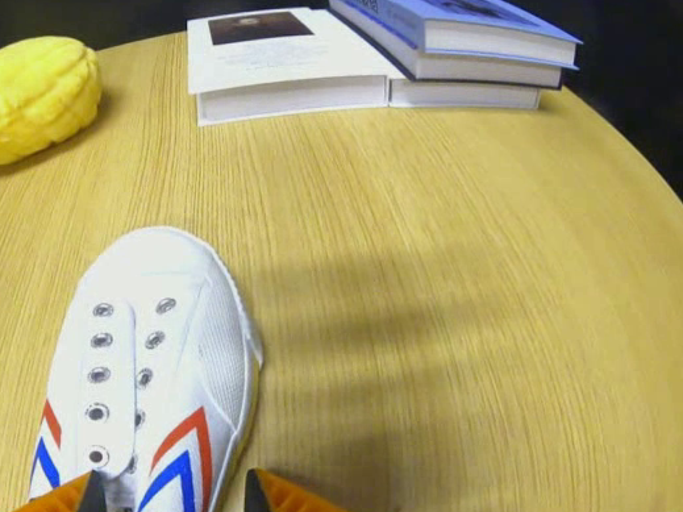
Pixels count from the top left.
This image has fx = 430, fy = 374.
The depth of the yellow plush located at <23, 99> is 10.0 in.
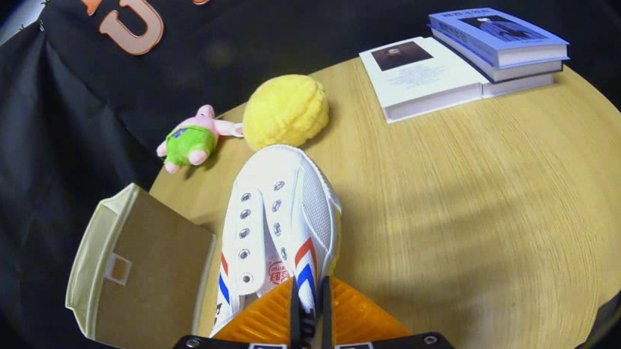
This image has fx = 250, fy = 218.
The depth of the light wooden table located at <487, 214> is 8.4 in.
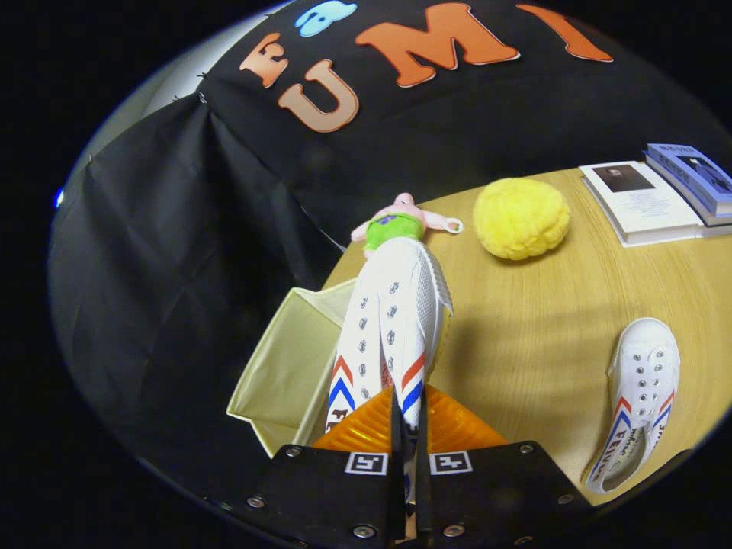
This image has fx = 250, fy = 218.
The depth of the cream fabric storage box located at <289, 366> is 14.5 in.
